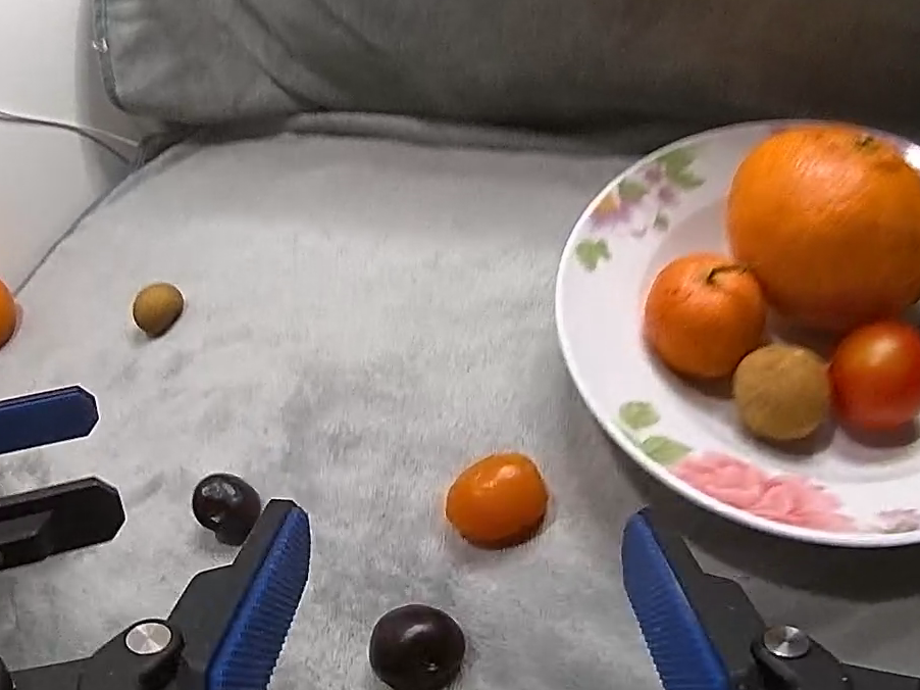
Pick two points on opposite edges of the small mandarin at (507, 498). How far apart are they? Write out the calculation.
Actual span ~ 3.0 cm
Edge pixels: (446, 519), (546, 486)
Span in pixels = sqrt((546 - 446)**2 + (519 - 486)**2) = 105 px
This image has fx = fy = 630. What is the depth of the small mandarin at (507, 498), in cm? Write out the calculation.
Distance = focal length * actual span / span in pixels = 630 * 3.0 / 105 = 18.0 cm
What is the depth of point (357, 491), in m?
0.202
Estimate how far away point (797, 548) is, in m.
0.146
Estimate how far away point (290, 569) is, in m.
0.104
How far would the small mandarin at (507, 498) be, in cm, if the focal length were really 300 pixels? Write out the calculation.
Distance = focal length * actual span / span in pixels = 300 * 3.0 / 105 = 8.6 cm
